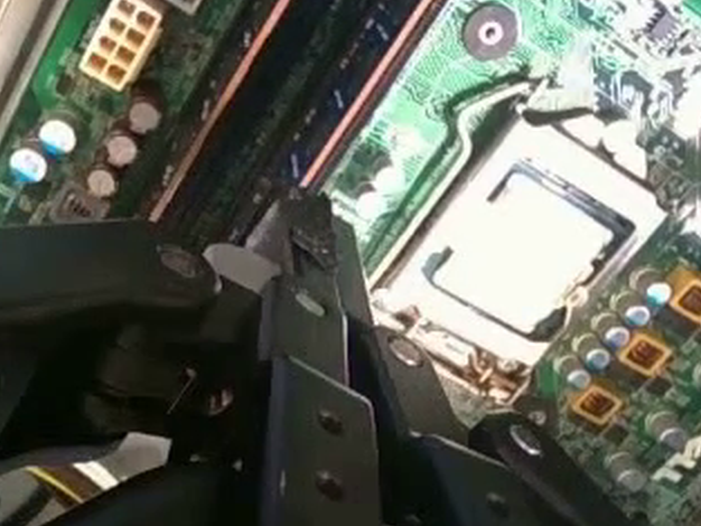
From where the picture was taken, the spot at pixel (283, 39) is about 18.1 centimetres away.
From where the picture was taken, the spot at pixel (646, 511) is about 26.4 centimetres away.
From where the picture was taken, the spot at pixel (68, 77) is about 18.8 centimetres away.
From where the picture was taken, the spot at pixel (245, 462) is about 8.5 centimetres away.
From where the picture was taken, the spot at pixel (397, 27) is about 17.0 centimetres away.
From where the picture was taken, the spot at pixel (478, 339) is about 22.6 centimetres away.
